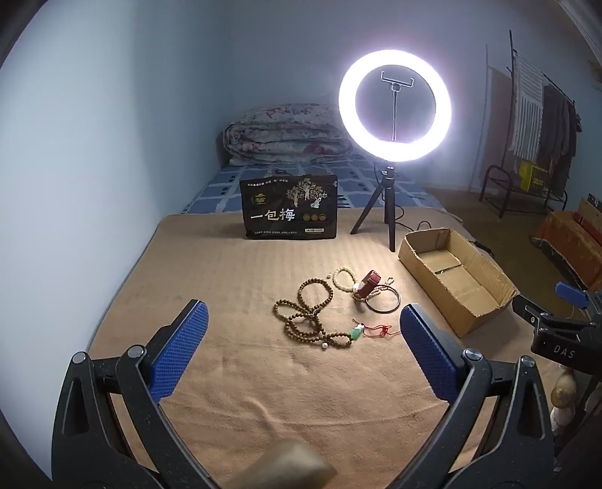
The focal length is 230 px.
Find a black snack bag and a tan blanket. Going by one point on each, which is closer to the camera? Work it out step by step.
Black snack bag: at (281, 206), depth ~ 56.6 cm
Tan blanket: at (251, 388), depth ~ 27.2 cm
Depths: 27.2 < 56.6
Answer: tan blanket
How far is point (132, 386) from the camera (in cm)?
4.7
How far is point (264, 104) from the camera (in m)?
1.393
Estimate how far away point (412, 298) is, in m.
0.406
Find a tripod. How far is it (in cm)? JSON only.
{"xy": [385, 186], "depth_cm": 52.5}
